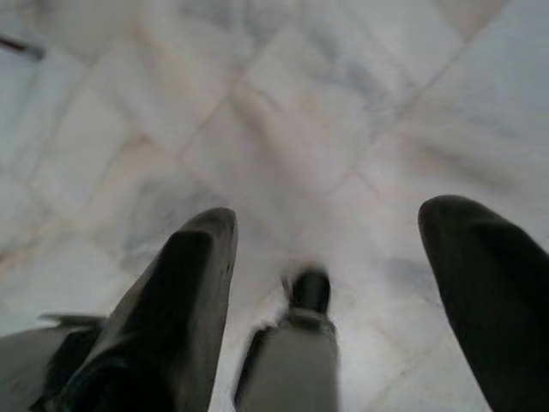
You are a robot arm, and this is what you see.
Operator: What's the camera's distance to the spot at pixel (267, 275)?
Robot: ~664 millimeters
Operator: Judge whether the spot at pixel (286, 34) lies more than 500 millimeters away from the camera.
Robot: yes
Operator: 2000 millimeters: is the spot at pixel (326, 55) farther than that from the camera?
Robot: no
Operator: Which one is more in the foreground, the spot at pixel (70, 158) or the spot at pixel (347, 257)?
Robot: the spot at pixel (347, 257)
Operator: depth of the spot at pixel (2, 114)
Robot: ~840 millimeters
